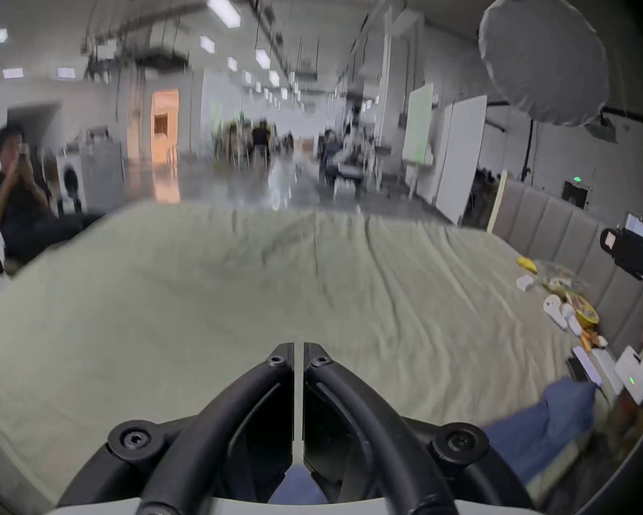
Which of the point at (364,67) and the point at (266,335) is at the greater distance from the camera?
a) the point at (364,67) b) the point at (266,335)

a)

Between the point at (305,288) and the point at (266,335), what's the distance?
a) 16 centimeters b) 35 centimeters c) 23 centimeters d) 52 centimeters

a)

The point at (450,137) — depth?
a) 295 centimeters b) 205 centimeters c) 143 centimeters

a)

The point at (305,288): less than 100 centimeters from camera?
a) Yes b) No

a)

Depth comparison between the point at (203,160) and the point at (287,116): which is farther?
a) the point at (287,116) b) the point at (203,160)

a)

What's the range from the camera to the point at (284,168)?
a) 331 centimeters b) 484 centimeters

b)

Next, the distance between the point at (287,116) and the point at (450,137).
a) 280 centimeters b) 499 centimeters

b)

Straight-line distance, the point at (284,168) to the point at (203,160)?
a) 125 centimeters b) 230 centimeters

b)

